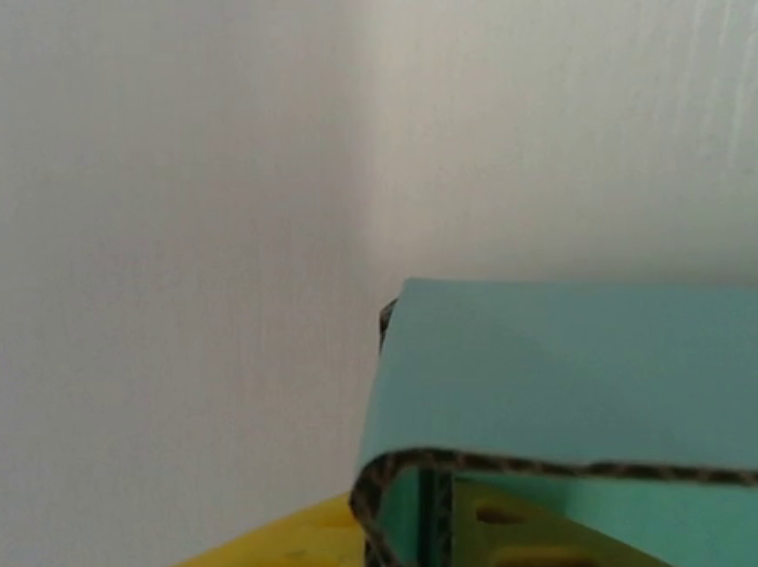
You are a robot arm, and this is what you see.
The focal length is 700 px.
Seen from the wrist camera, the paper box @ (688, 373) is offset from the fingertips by 2.7 cm right.
